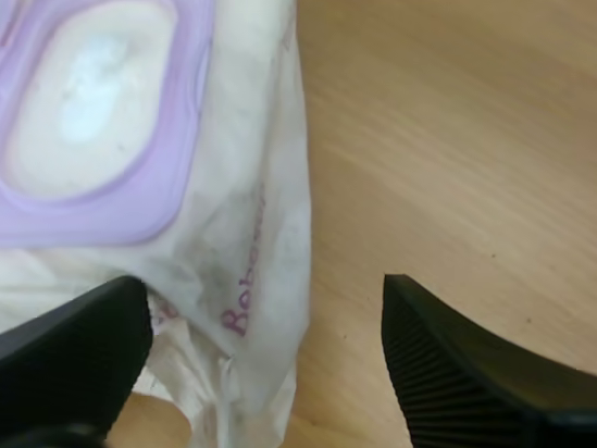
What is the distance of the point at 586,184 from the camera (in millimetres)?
181

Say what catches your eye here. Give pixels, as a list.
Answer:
- white wipe [92, 73]

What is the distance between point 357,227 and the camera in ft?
0.544

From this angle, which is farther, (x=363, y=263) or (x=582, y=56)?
(x=582, y=56)

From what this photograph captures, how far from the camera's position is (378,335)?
0.153m

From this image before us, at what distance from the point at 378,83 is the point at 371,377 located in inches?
4.95

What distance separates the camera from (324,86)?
7.38 inches

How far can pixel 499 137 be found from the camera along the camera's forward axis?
0.185 m

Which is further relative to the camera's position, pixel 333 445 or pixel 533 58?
pixel 533 58

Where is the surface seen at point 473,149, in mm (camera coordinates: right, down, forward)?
(76, -33, 182)

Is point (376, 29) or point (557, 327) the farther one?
point (376, 29)

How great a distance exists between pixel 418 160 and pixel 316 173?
4.4 centimetres

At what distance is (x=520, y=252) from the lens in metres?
0.167

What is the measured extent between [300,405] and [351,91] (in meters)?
0.130

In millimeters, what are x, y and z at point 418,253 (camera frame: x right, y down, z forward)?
(46, 12, 164)

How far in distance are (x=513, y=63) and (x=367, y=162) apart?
9.5cm

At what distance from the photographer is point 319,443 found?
140mm

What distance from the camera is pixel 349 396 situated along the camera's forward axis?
145 mm
